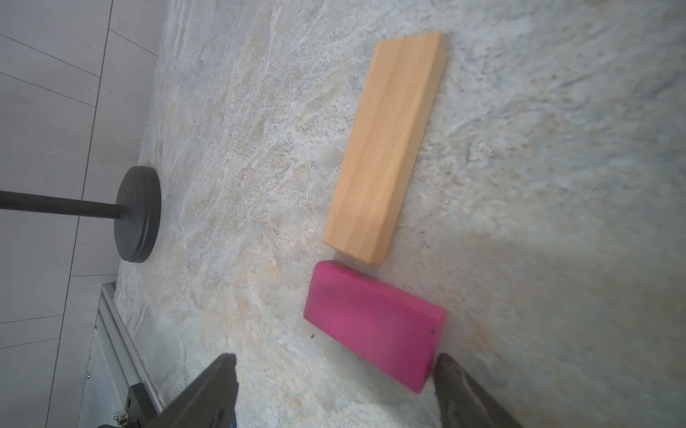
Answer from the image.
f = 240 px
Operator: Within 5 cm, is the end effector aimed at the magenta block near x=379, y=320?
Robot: yep
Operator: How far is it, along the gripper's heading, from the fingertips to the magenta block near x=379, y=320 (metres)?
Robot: 0.010 m
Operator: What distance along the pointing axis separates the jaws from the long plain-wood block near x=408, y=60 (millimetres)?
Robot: 56 mm
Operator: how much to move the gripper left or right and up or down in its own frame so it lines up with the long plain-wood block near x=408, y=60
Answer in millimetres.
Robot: right: 30 mm; up: 101 mm
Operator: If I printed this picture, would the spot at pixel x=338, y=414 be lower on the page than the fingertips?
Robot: yep
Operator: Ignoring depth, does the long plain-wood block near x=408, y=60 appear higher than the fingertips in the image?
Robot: yep
